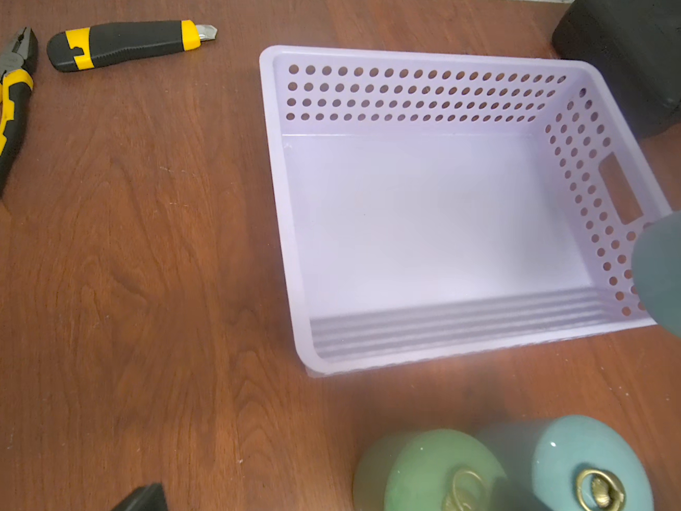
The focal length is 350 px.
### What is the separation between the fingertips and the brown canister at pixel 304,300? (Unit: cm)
No brown canister in this image.

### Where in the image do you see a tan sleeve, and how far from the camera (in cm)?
Not in view.

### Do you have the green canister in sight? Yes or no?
Yes.

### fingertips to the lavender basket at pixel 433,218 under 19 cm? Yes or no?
No.

